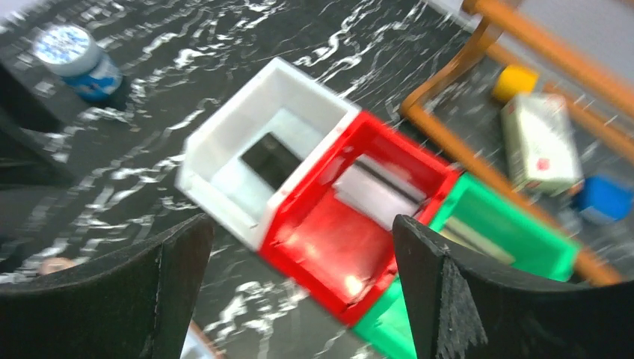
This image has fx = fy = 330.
The straight-line distance between the whitish box at 541,143 and the round blue-and-white container at 75,56 is 0.551 m.
Measured from the camera, the whitish box at 541,143 sits behind the spot at pixel 539,242 by 0.059 m.
The camera is separated from the spot at pixel 449,23 by 0.506 m.
Along the camera's viewing axis, the round blue-and-white container at 75,56 is 0.383 m out.
